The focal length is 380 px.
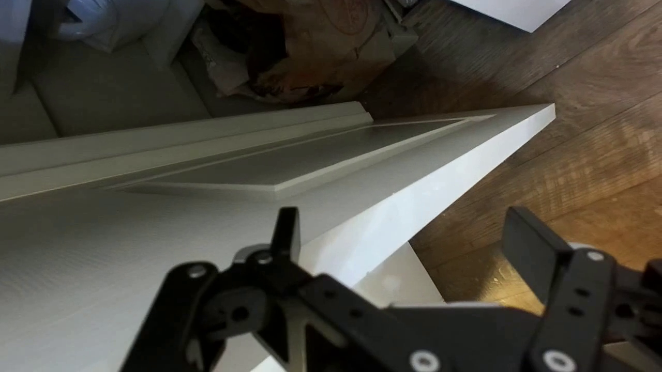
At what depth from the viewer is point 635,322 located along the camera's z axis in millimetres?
114

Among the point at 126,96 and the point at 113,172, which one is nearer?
the point at 113,172

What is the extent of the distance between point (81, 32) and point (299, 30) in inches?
17.86

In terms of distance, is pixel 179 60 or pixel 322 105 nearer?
pixel 179 60

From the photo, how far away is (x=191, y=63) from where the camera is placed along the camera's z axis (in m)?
0.94

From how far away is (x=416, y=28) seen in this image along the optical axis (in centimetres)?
101.3

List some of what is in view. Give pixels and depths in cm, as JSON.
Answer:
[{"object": "brown paper bag", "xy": [331, 47], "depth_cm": 73.6}, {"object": "wood floor", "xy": [595, 170], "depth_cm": 87.1}]

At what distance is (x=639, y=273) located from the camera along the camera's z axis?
117 millimetres

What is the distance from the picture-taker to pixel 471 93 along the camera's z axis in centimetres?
98.2

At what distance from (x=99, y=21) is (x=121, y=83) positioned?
4.82 inches

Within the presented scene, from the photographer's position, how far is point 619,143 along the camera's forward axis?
32.78 inches

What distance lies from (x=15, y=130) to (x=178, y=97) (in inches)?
13.17

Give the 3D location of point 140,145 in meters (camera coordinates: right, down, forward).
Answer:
(-0.320, -0.069, 0.630)

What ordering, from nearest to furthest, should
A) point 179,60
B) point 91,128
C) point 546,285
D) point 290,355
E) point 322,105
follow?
1. point 290,355
2. point 546,285
3. point 91,128
4. point 179,60
5. point 322,105

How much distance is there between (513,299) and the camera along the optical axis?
3.478 ft

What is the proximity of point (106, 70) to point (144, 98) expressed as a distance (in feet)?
0.30

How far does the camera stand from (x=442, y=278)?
1.17 metres

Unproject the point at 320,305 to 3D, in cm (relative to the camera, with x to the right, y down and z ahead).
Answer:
(-0.3, 2.7, 8.8)
